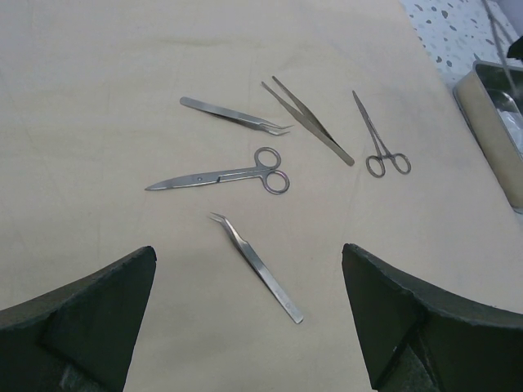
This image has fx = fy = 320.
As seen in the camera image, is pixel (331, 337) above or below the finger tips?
below
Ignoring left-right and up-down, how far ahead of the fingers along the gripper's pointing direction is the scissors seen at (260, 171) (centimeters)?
roughly 15 cm
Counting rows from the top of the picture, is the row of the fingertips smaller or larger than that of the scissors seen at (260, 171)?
larger
